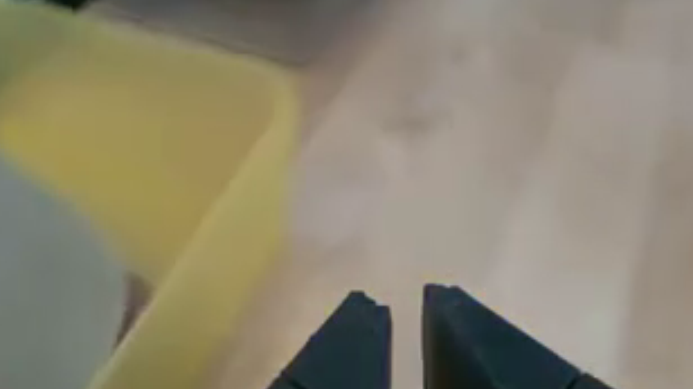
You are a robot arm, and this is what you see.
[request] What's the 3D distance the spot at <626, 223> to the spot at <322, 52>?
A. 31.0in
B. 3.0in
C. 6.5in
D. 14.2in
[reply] C.
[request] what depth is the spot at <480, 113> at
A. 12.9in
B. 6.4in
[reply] A.
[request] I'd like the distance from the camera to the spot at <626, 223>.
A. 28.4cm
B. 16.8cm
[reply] A.
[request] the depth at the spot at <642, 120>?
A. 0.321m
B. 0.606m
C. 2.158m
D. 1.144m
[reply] A.
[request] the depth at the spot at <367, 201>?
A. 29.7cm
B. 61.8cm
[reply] A.
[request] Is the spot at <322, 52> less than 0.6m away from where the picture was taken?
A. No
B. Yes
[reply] B.
